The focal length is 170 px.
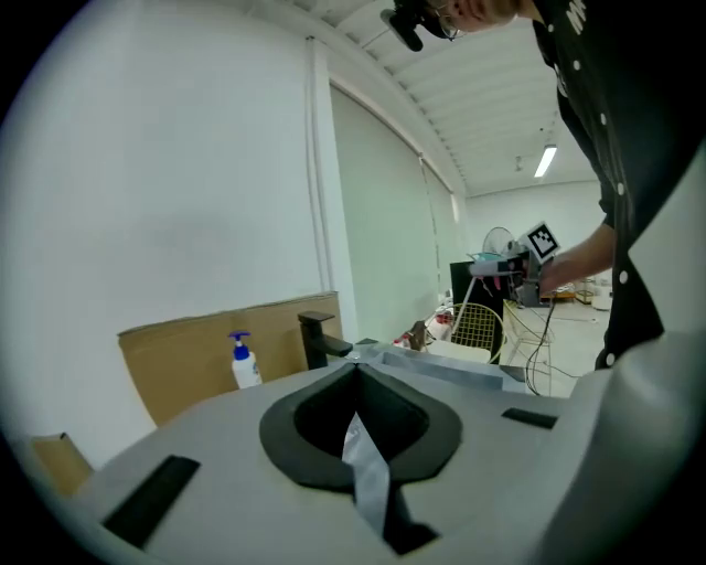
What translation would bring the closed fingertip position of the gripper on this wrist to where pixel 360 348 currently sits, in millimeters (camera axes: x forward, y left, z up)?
(473, -15, -193)

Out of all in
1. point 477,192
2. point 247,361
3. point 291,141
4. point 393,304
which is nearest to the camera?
point 247,361

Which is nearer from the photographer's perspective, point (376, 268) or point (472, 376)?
point (472, 376)

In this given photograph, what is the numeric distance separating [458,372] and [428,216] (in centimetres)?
198.4

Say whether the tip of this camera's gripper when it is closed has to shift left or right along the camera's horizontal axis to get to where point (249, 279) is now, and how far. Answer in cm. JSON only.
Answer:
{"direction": "left", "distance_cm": 30.1}

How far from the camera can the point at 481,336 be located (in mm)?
1029

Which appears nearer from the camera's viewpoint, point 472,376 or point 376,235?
point 472,376

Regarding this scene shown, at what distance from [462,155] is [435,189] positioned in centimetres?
110.7

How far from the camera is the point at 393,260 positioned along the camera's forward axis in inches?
48.09

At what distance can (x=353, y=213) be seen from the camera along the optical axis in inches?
36.73

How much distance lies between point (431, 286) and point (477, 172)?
320.1 cm

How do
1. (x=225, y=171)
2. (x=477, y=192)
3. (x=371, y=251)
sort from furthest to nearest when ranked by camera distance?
(x=477, y=192)
(x=371, y=251)
(x=225, y=171)

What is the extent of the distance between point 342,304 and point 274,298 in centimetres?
25.5

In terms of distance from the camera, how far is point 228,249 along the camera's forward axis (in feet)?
1.26

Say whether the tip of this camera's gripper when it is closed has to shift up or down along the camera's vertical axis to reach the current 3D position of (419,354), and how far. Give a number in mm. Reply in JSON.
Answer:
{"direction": "down", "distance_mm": 173}

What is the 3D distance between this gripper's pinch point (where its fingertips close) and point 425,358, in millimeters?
428

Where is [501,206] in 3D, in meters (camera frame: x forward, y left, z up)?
(2.935, -3.438, 1.735)

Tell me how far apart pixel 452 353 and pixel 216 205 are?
141.4cm

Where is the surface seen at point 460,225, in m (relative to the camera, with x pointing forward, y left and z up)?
(3.142, -2.303, 1.201)

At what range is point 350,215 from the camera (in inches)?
35.89

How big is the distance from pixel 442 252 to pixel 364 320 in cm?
191.4

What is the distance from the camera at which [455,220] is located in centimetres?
314.5

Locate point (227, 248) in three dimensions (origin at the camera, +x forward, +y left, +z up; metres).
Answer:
(0.383, 0.341, 0.087)

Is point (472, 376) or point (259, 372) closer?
point (472, 376)

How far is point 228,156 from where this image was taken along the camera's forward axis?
35.9 centimetres

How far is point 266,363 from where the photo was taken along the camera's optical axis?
415mm

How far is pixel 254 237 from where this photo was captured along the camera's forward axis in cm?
43.5
